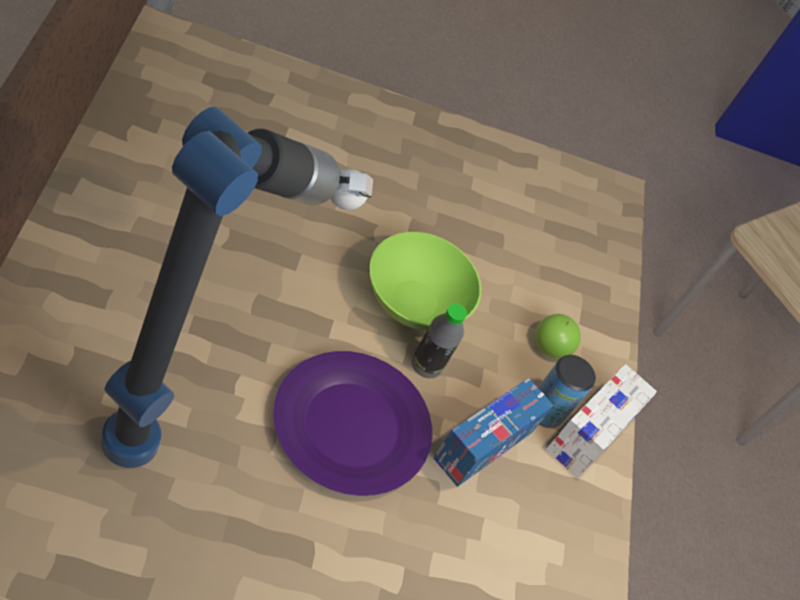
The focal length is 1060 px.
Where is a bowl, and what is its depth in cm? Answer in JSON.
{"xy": [422, 278], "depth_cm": 180.1}
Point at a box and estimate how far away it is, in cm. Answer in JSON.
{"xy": [492, 431], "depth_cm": 155.8}
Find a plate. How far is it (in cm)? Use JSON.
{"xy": [352, 423], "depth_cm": 160.1}
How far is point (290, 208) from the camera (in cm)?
181.6
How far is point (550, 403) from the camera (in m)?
1.618
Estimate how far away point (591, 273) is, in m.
1.931
